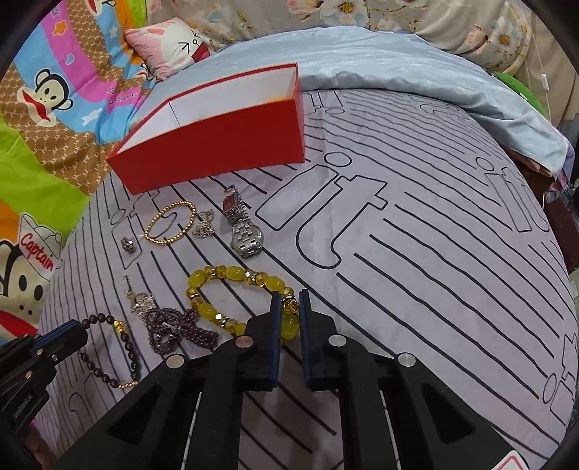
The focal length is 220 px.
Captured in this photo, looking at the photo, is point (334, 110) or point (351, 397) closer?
point (351, 397)

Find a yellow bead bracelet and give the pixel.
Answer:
(235, 274)

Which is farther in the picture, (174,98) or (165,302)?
(174,98)

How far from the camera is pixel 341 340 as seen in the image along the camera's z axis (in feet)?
0.257

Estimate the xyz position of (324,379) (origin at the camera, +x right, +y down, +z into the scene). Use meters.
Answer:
(0.011, 0.046, 0.065)

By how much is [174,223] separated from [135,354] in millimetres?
123

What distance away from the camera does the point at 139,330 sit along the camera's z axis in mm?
139

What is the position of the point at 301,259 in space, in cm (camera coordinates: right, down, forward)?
(0.7, 1.1, 15.1)

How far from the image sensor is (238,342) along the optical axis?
7.6cm

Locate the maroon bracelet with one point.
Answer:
(106, 378)

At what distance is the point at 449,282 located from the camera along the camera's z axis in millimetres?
120

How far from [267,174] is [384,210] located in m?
0.109

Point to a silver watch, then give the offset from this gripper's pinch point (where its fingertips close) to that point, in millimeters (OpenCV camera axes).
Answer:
(240, 225), offset (-39, -50, 37)

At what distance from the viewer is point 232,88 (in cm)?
28.0

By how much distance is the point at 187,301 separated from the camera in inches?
5.78

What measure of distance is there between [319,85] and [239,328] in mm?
368

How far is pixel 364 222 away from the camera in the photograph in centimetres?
15.7

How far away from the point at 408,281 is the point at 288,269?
0.261ft

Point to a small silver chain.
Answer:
(204, 224)

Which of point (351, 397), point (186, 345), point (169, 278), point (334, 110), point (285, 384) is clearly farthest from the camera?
point (334, 110)

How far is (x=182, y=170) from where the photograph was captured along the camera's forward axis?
0.682 feet
